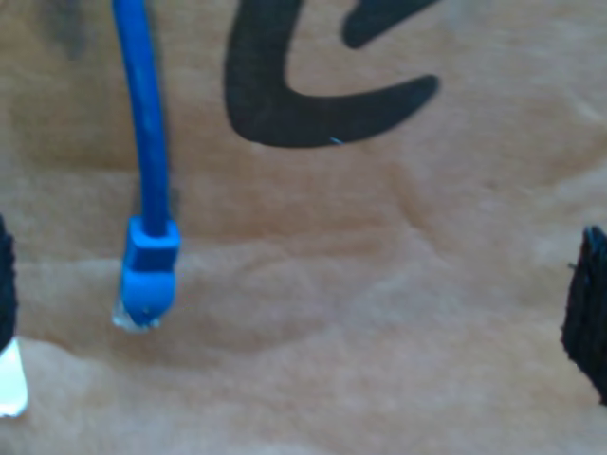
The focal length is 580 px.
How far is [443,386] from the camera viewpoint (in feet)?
0.669

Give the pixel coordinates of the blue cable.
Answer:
(145, 124)

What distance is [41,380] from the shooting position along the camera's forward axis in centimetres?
18.4

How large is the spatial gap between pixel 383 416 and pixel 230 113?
0.380 feet

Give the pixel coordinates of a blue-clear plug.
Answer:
(145, 282)

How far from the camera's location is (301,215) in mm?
174

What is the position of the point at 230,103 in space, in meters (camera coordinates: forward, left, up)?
(0.159, 0.022, 0.033)

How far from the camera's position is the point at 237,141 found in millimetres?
163

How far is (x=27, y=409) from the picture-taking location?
0.185 meters

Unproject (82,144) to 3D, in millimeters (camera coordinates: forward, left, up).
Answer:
(158, 62, 22)

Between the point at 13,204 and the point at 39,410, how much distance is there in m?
0.069

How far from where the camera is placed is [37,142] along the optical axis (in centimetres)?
15.7

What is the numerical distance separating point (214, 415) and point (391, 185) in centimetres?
9.6

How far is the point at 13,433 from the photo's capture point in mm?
186

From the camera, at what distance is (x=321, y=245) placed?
183 millimetres

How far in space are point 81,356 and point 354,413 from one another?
9.3 cm
